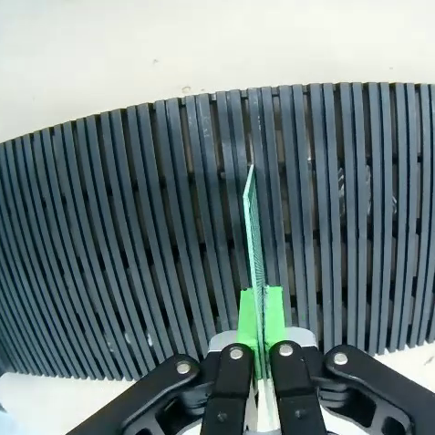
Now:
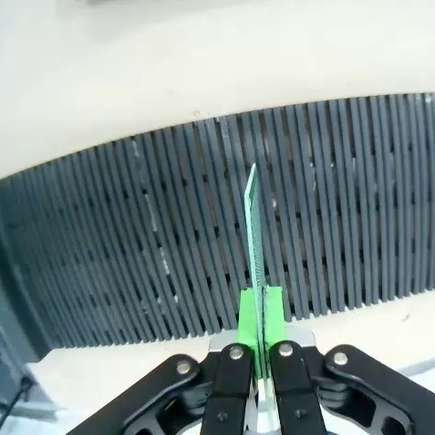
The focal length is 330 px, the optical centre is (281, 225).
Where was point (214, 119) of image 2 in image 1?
[209, 97]
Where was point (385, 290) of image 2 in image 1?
[414, 332]
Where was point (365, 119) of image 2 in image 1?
[413, 113]
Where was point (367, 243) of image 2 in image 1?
[401, 275]
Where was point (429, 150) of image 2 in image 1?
out of view
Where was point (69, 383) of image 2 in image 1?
[30, 406]
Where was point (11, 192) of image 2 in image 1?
out of view
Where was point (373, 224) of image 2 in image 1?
[410, 252]
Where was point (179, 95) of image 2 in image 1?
[166, 64]
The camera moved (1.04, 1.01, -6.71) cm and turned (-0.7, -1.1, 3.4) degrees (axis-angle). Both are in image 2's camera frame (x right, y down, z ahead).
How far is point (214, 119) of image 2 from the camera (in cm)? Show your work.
Match in image 1: (209, 97)
Lens distortion: too large to triangulate
Estimated depth ≈ 22.6 cm
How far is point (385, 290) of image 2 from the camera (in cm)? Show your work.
Match in image 1: (414, 332)
Lens distortion: too large to triangulate
Estimated depth ≈ 28.0 cm
